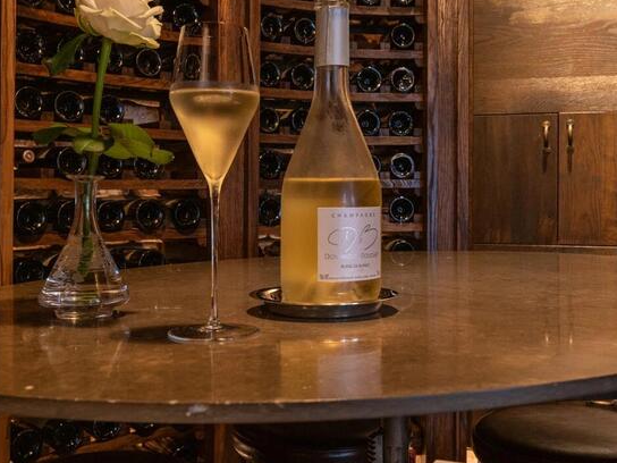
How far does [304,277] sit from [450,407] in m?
0.41

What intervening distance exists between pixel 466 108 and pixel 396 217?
2.02ft

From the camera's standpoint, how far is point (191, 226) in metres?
3.34

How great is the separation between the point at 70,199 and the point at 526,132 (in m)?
2.05

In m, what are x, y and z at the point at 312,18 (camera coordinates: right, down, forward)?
(0.02, -0.99, 3.67)

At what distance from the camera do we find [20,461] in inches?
110

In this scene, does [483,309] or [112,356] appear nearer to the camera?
[112,356]

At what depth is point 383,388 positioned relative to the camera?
0.69 m

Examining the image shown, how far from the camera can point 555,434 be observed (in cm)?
159

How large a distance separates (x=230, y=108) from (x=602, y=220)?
295cm

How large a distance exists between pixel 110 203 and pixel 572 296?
7.05 ft

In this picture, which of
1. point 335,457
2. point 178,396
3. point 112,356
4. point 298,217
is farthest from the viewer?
point 335,457

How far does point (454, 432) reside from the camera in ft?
11.8

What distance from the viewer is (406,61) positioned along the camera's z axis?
151 inches

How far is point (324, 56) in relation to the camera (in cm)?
104

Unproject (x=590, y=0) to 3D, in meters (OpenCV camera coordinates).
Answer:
(1.28, -1.05, 3.55)

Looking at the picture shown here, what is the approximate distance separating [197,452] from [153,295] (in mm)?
2152

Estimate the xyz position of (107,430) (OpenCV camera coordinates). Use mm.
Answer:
(-750, 741, 3072)

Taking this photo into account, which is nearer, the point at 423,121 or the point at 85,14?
the point at 85,14

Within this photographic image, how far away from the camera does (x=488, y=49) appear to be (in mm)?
3754

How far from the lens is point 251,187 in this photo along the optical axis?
3464 millimetres

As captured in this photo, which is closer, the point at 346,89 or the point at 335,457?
the point at 346,89

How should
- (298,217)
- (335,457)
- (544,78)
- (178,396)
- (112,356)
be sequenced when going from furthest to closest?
(544,78)
(335,457)
(298,217)
(112,356)
(178,396)
